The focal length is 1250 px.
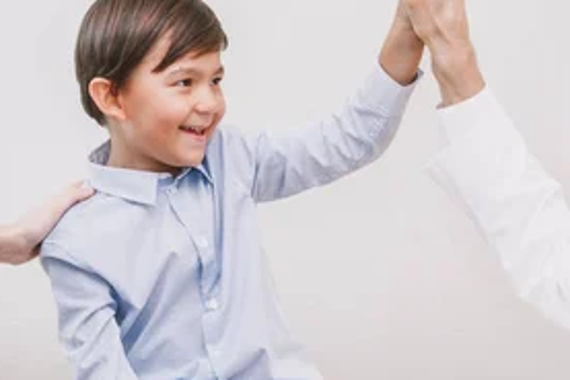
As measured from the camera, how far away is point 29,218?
186cm

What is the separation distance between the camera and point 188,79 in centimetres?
182

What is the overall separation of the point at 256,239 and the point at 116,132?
0.27 meters

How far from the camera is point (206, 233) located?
6.09 ft

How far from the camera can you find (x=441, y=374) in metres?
2.47

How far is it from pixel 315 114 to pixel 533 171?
755 millimetres

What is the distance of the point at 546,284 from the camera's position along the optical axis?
1687mm

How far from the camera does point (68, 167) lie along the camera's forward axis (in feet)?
8.25

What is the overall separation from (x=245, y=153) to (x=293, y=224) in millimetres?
542

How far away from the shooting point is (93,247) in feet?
5.93

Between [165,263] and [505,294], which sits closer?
[165,263]

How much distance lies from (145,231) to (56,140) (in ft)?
2.43

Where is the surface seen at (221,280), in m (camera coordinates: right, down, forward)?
(-0.09, 0.13, 1.86)

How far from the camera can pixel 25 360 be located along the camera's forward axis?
262cm

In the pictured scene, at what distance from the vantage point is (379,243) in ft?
7.99

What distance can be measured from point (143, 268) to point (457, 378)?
2.89 ft

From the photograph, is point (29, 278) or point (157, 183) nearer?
point (157, 183)

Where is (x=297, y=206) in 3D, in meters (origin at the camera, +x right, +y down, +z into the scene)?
(0.02, 0.03, 2.45)

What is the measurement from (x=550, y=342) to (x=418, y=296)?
0.26m

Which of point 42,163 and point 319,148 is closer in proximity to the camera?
point 319,148

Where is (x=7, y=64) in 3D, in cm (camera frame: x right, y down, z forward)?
(-56, -25, 251)
